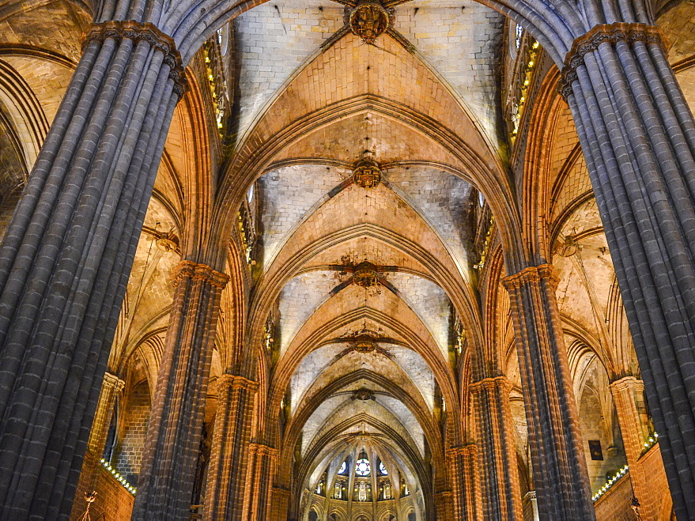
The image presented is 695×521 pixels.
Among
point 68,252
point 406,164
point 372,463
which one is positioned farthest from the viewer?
point 372,463

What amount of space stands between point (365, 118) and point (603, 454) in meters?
15.0

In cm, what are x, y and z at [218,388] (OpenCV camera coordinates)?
(-399, 397, 2062)

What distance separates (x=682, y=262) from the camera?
762cm

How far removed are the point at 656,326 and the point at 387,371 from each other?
26.5 meters

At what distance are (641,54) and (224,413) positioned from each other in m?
15.3

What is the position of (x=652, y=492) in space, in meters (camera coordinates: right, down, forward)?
(8.31, 6.31, 17.79)

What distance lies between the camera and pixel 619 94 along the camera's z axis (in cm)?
922

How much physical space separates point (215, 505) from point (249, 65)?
39.0 feet

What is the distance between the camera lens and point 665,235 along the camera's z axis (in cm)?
792

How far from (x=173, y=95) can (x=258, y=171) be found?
7209mm

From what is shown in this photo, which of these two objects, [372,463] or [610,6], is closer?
[610,6]

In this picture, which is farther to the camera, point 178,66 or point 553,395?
point 553,395

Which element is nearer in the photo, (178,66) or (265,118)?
(178,66)

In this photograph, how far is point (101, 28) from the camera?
32.6 ft

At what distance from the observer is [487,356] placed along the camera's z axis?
67.6 feet

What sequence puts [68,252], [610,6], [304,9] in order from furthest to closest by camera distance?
[304,9]
[610,6]
[68,252]

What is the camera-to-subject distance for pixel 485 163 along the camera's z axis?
17559mm

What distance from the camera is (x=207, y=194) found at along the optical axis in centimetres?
1616

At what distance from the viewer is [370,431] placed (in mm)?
41038

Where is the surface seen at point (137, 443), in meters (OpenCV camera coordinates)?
(-7.91, 6.93, 25.20)

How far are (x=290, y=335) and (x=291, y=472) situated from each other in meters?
9.63

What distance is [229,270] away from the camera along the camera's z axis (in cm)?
2025
